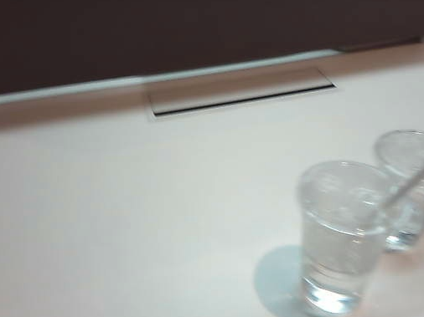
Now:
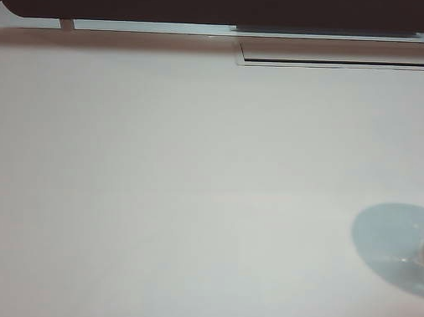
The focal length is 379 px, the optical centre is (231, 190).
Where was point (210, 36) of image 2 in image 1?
[119, 89]
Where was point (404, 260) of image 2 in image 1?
[289, 296]
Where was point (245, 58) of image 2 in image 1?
[155, 113]
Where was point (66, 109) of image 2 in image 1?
[9, 211]
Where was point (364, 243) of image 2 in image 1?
[262, 288]
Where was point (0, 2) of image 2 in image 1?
out of view
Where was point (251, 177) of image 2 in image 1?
[177, 247]
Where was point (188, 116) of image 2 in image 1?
[117, 194]
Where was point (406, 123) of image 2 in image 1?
[289, 162]
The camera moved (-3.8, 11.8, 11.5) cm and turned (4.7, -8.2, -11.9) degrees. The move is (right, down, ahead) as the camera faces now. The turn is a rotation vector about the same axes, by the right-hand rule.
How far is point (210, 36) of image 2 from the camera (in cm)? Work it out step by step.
Same point in image 1: (119, 89)
Lens distortion: small
Corrected for the turn = (119, 89) rotated by (-4.7, 8.2, 11.9) degrees = (196, 109)
Shift in y = 109 - 36 = 73 px
Pixels from centre = 109 - 190 = -81 px
Depth = (focal length * move down - pixels from centre * move ahead) / shift = (379 * 11.8 - (-81) * 11.5) / 73 = (4472.2 - (-931.5)) / 73 = 5403.7 / 73 = 74.0 cm
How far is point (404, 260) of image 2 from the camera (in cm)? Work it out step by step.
Same point in image 1: (289, 296)
Lens distortion: small
Corrected for the turn = (289, 296) rotated by (-4.7, 8.2, 11.9) degrees = (320, 350)
Shift in y = 350 - 260 = 90 px
Pixels from centre = 350 - 190 = 160 px
Depth = (focal length * move down - pixels from centre * move ahead) / shift = (379 * 11.8 - 160 * 11.5) / 90 = (4472.2 - 1840) / 90 = 2632.2 / 90 = 29.2 cm
